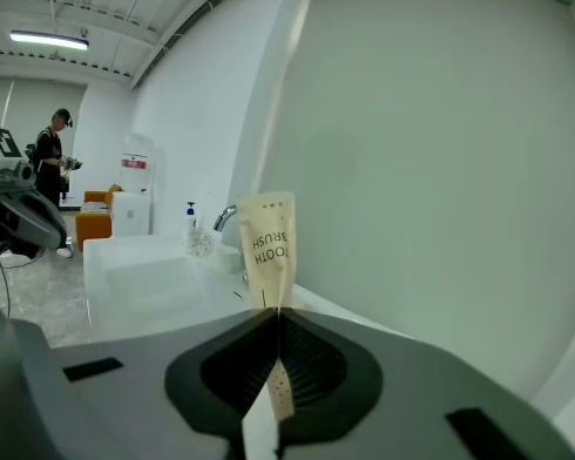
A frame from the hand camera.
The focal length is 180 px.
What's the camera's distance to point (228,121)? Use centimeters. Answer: The camera is 68.1 cm from point (228,121).
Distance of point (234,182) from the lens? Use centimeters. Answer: 70.3 cm or so.
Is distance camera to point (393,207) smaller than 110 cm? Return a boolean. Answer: true
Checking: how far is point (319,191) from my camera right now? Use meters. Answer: 0.648 m or so.
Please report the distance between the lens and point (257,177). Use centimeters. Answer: It's roughly 79.0 cm from the lens.
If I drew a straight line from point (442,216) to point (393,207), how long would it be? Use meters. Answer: Roughly 0.157 m in a straight line.
